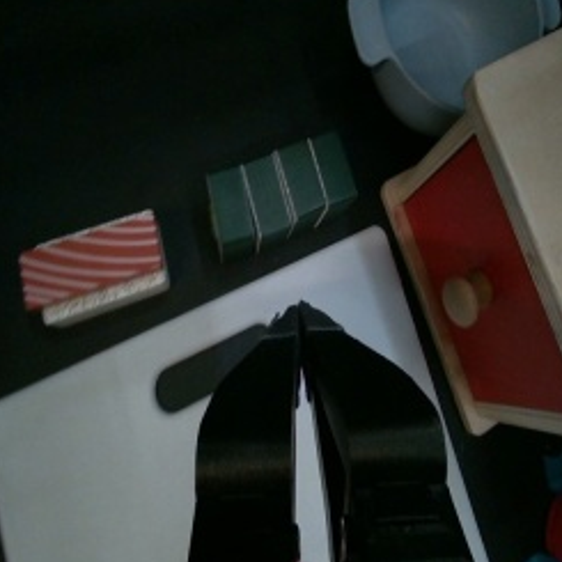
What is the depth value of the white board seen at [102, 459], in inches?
8.1 in
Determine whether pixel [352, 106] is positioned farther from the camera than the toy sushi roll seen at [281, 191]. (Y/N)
Y
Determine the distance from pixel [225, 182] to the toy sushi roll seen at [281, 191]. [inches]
1.3 in
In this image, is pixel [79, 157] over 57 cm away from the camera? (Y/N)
N
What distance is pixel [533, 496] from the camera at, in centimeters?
25.1 cm
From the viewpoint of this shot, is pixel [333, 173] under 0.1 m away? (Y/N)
N
